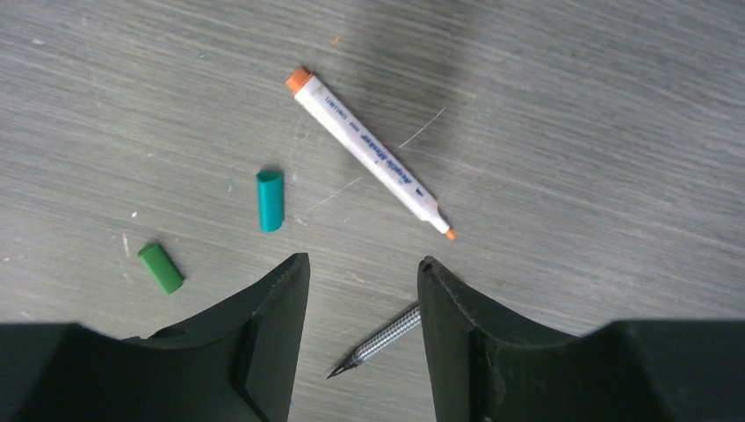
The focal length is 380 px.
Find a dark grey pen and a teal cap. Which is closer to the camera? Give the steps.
Dark grey pen: at (407, 321), depth: about 22.9 cm
Teal cap: at (270, 184), depth: about 18.6 cm
Comparison: 18.6 < 22.9
Closer: teal cap
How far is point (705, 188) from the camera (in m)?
0.18
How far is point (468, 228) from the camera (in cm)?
20.2
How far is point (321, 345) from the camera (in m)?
0.26
